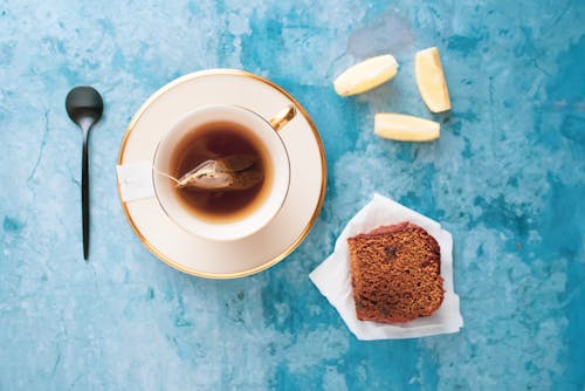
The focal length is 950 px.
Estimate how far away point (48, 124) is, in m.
0.749
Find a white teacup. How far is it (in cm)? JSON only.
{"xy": [272, 159], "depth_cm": 67.9}
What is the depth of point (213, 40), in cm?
75.0
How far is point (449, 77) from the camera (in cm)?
75.6
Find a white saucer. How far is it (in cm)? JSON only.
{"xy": [294, 203], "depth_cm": 72.8}
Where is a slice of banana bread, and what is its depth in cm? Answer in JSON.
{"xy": [396, 273], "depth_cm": 74.3}
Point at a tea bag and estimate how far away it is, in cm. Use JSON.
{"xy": [224, 173], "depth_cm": 68.0}
